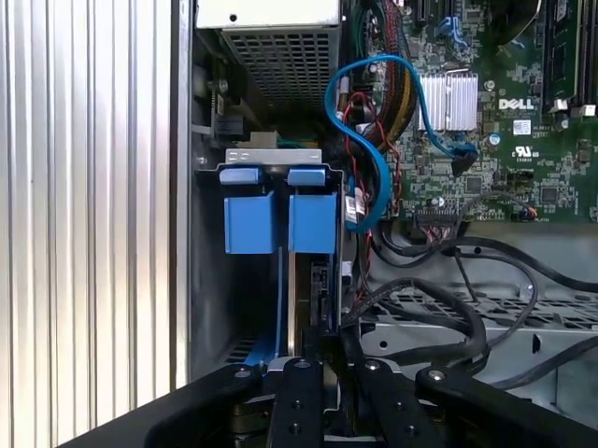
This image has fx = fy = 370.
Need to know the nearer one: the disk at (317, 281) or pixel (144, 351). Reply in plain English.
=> In the comparison between the disk at (317, 281) and pixel (144, 351), the closer to the camera is the disk at (317, 281).
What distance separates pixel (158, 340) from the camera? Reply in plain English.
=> Pixel (158, 340) lies at roughly 33.7 cm from the camera.
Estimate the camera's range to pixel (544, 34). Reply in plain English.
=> Pixel (544, 34) lies at roughly 28.3 cm from the camera.
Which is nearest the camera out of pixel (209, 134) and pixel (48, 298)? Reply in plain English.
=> Of pixel (209, 134) and pixel (48, 298), the camera is closer to pixel (209, 134).
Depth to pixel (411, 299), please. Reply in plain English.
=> Pixel (411, 299) is at a depth of 27.5 cm.
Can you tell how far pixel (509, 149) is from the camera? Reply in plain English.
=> Pixel (509, 149) lies at roughly 28.8 cm from the camera.
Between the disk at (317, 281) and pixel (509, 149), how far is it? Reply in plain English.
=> Measured in 3D, the distance from pixel (509, 149) to the disk at (317, 281) is 21.4 cm.
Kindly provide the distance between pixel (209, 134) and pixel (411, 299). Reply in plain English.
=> Going straight from pixel (209, 134) to pixel (411, 299) covers 18.7 cm.
